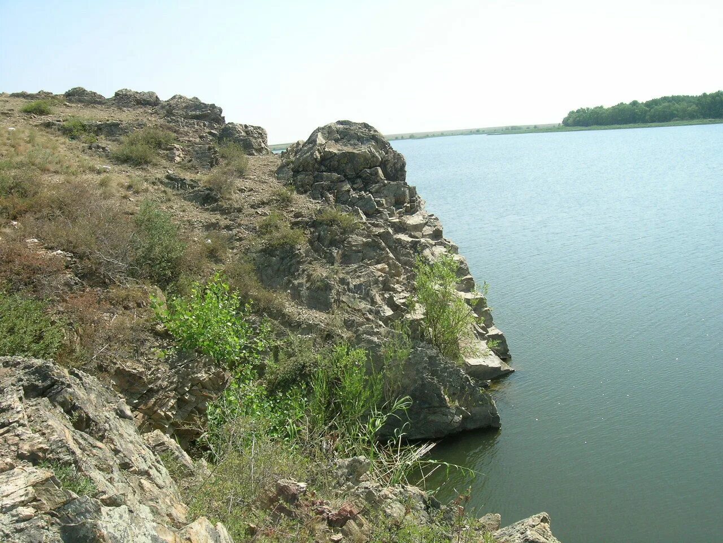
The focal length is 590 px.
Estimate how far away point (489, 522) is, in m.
8.328
